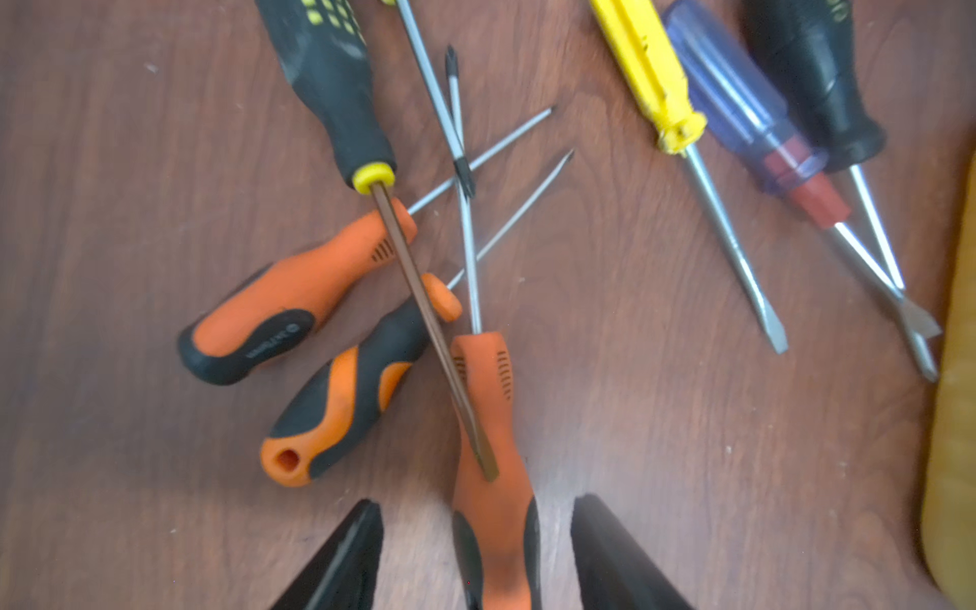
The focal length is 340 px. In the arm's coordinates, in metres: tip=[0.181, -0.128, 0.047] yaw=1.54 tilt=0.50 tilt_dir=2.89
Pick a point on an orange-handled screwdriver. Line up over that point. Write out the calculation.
Orange-handled screwdriver: at (282, 303)
Where the gripper would land: (475, 481)
Error right in the picture ≈ -0.060 m
Error up in the picture ≈ 0.054 m
Picture right, in the arm's axes = (cos(yaw), sin(yaw)) = (cos(1.54), sin(1.54)) = (0.031, 1.000)
Picture up, in the arm's axes = (-sin(yaw), cos(yaw)) = (-1.000, 0.031)
Move = error right × picture right + error up × picture up = -0.060 × (0.031, 1.000) + 0.054 × (-1.000, 0.031) = (-0.056, -0.058) m
New position = tip + move = (0.181, -0.128) + (-0.056, -0.058) = (0.125, -0.186) m
Length of the move = √((-0.056)² + (-0.058)²) = 0.081 m
Lined up to begin with (within 0.02 m)? 0.081 ≥ 0.02, so no
